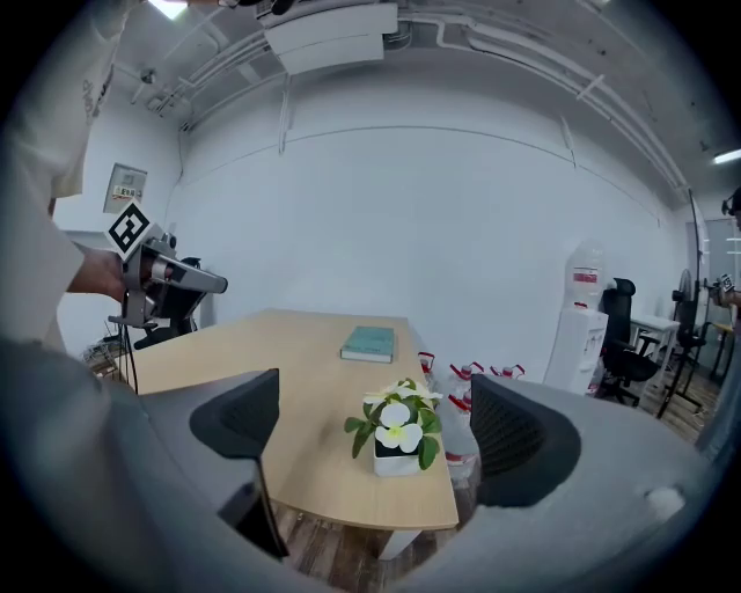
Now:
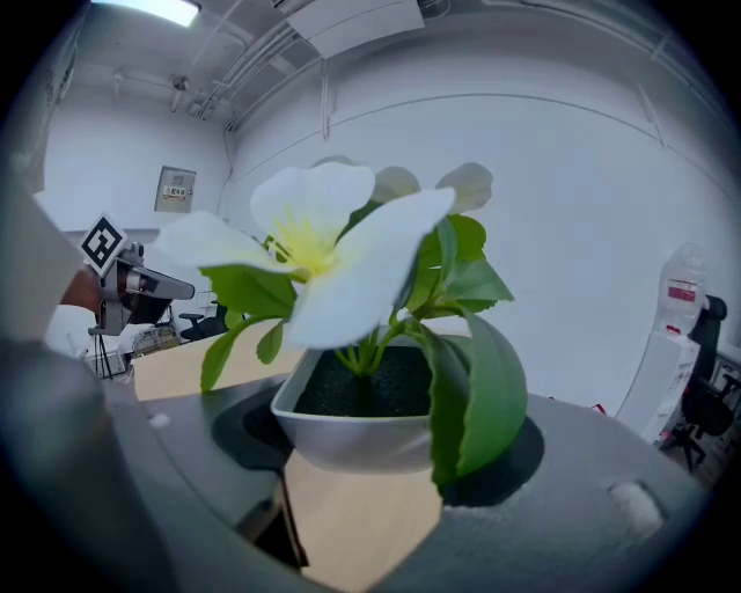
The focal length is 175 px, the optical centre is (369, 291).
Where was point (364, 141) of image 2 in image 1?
[315, 160]
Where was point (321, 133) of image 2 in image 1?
[276, 147]
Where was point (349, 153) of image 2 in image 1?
[301, 170]
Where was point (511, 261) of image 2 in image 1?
[431, 261]
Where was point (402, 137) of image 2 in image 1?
[348, 160]
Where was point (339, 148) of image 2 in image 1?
[293, 164]
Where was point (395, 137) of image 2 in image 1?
[342, 159]
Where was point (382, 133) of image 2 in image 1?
[332, 155]
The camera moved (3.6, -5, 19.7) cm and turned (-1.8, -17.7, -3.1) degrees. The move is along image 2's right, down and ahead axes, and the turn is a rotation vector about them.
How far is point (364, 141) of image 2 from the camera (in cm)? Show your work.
Same point in image 1: (315, 160)
Lens distortion: too large to triangulate
Depth by eye ~ 91.4 cm
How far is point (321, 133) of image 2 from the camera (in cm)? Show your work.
Same point in image 1: (276, 147)
Lens distortion: too large to triangulate
Depth by eye ~ 104.5 cm
